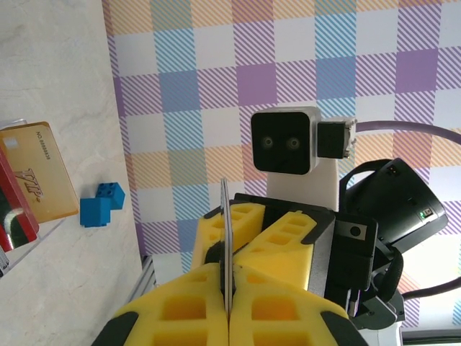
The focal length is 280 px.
**Question:** How far ahead of the fingertips is the orange-tan credit card near column 29, row 147, measured along the gripper's pointing direction?
(A) 9.6 cm
(B) 23.5 cm
(C) 15.0 cm
**Answer:** (C)

**Question:** Could you tell me how far to the left or right the orange-tan credit card near column 29, row 147 is from the fingers?
(A) left 16.3 cm
(B) right 16.3 cm
**Answer:** (A)

